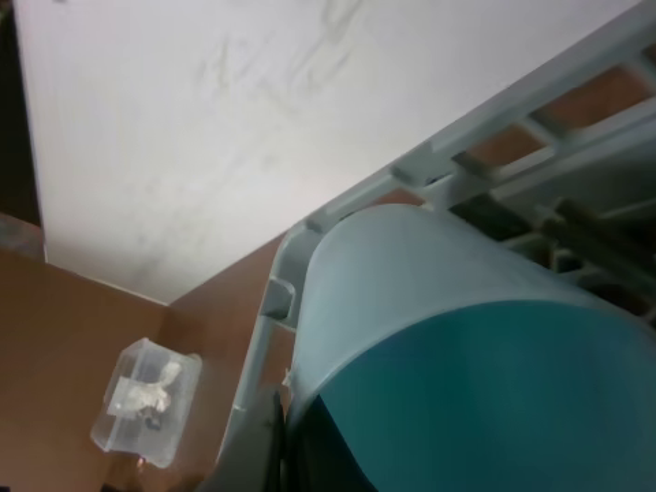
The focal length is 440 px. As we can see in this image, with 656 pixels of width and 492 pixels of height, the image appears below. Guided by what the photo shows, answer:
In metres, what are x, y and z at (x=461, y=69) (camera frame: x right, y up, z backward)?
(0.099, 0.133, -0.342)

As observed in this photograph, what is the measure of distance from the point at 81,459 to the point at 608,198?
51.29 inches

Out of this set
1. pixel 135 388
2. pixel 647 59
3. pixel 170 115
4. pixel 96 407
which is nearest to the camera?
pixel 647 59

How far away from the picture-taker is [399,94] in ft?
1.234

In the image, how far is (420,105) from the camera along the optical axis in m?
0.384

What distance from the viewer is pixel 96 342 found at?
1.185 metres

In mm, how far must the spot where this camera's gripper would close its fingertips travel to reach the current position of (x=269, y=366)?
224

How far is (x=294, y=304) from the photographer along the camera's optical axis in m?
0.330

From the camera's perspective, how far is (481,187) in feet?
0.752

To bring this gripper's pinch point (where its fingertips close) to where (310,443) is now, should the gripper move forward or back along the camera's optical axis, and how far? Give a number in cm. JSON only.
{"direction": "back", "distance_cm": 2.7}

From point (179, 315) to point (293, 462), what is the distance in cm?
109.8

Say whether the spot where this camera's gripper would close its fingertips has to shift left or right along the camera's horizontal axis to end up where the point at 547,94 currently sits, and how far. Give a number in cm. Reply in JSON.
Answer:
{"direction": "right", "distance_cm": 8.9}

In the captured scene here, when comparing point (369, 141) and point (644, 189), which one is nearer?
point (644, 189)

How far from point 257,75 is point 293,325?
21.9 centimetres

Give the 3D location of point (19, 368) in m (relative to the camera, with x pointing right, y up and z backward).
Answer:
(-0.795, -0.317, -1.069)

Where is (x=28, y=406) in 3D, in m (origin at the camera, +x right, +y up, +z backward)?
(-0.766, -0.411, -1.060)

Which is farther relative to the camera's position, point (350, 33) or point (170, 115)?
point (170, 115)

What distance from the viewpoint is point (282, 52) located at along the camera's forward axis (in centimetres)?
35.6

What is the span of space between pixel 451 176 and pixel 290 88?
0.710 feet

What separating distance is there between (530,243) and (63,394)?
1.244m

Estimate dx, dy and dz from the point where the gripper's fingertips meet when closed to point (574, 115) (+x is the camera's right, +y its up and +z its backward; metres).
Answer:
(0.111, 0.089, -0.098)

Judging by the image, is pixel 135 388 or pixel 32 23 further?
pixel 135 388

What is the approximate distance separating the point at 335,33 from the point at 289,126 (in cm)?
12.2

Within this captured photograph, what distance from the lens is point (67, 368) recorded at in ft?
3.702

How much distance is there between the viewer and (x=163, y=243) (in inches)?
32.57

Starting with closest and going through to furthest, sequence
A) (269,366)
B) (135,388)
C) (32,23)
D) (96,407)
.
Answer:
(269,366)
(32,23)
(135,388)
(96,407)

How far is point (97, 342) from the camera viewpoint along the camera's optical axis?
118.7 centimetres
